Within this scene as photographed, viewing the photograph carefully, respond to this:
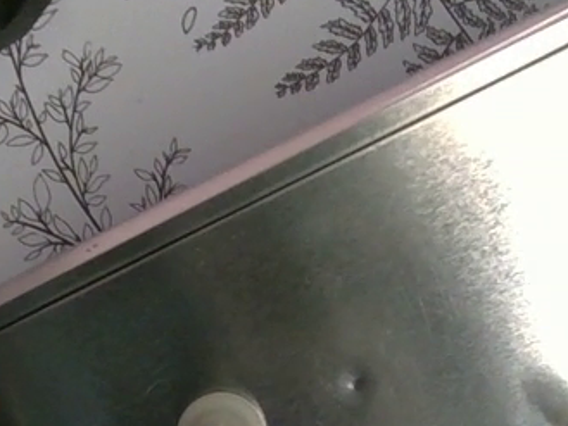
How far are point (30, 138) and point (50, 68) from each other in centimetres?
1.5

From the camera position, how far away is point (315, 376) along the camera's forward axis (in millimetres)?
138

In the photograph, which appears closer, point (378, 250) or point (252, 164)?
point (252, 164)

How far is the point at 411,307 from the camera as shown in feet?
0.46

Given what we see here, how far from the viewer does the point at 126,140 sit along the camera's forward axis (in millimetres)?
144

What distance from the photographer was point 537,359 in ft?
0.46

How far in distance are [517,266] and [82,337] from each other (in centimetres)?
8.1

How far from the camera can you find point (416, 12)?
0.15m

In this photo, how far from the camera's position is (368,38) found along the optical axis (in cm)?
14.7

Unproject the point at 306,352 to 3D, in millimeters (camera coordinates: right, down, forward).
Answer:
(4, 26, 139)

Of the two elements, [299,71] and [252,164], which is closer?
[252,164]

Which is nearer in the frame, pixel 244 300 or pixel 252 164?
pixel 252 164

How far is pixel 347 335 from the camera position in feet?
0.46

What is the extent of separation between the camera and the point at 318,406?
138 millimetres

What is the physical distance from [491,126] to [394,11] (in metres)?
0.03

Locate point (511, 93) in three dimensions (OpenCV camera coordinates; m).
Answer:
(0.040, -0.021, 0.142)

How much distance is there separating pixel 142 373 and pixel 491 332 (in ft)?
0.21

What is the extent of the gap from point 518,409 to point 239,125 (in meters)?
0.07

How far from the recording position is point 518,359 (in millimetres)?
139

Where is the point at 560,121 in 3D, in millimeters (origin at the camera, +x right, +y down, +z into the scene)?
(49, -16, 142)

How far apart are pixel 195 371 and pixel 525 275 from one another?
0.06m
